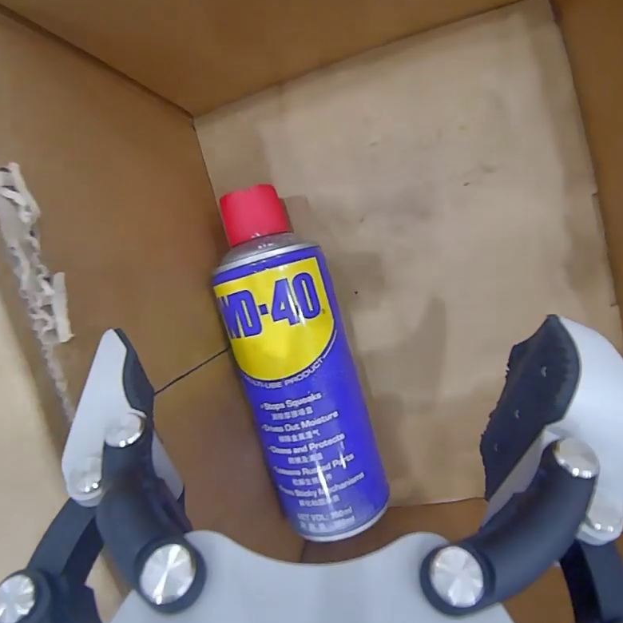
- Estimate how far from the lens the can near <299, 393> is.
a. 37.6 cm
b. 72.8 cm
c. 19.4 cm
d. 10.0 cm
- c
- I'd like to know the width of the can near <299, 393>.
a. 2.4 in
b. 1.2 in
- a
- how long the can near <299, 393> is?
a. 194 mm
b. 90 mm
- a
